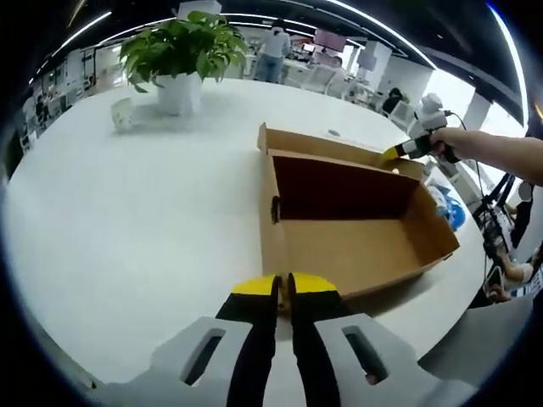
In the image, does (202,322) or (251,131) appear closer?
(202,322)

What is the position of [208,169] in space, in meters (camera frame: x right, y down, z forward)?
(-0.123, -0.049, 0.291)

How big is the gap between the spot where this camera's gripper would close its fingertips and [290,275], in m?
0.02

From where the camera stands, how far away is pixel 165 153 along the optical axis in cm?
29.7

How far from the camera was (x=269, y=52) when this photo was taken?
200.6 cm

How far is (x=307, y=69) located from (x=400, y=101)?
167.6 cm

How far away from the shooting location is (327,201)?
258mm

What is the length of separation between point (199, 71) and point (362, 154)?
16.10 inches

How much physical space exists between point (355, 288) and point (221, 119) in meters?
0.48

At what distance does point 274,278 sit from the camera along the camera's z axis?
0.10 metres

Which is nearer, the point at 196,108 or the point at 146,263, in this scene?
the point at 146,263

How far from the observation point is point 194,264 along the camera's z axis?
18.0cm

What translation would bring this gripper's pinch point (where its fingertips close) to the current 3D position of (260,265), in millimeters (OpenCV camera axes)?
(-19, 30, 74)

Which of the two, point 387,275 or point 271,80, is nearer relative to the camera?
point 387,275

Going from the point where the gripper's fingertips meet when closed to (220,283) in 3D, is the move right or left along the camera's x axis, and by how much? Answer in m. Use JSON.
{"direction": "left", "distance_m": 0.063}

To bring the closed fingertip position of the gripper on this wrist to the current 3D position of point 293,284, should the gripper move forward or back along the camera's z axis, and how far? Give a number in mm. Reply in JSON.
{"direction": "back", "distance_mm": 27}

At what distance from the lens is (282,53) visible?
2.06 m

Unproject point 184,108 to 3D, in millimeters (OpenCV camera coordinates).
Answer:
(-267, -251, 409)

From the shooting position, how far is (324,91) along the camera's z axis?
2.19m

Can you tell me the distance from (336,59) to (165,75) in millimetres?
3194

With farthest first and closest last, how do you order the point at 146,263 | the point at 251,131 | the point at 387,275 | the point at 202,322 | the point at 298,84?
the point at 298,84 > the point at 251,131 > the point at 387,275 > the point at 146,263 > the point at 202,322

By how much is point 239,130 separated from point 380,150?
0.46 m

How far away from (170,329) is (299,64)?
356.6cm

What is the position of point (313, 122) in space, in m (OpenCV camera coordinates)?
(0.110, -0.242, 0.538)

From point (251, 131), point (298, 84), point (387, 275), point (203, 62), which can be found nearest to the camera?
point (387, 275)

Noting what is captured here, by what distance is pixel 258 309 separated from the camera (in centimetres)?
7.1

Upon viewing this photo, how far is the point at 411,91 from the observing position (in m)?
3.80
